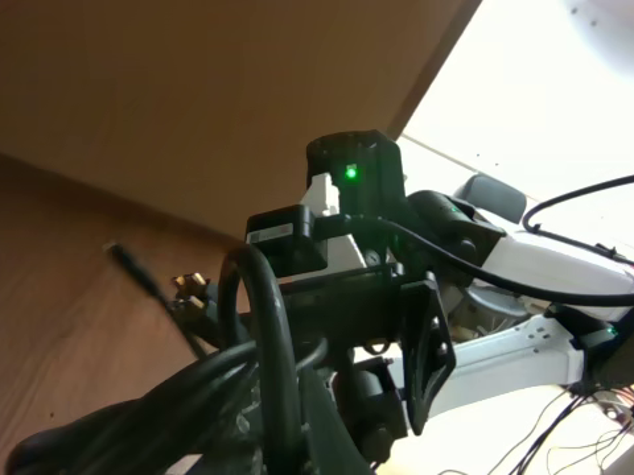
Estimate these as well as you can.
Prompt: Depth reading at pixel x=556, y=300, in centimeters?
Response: About 40.0 cm

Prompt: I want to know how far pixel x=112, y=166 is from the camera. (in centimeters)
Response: About 87.0 cm

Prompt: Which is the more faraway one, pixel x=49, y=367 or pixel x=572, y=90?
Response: Pixel x=572, y=90

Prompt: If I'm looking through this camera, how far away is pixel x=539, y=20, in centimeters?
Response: About 234.4 cm

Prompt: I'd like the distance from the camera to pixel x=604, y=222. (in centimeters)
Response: About 291.5 cm

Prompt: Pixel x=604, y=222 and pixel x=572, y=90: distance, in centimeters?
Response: About 94.1 cm

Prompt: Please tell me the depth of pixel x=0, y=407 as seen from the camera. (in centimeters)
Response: About 41.3 cm

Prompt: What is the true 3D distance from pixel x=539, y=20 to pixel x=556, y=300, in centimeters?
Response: About 249.0 cm

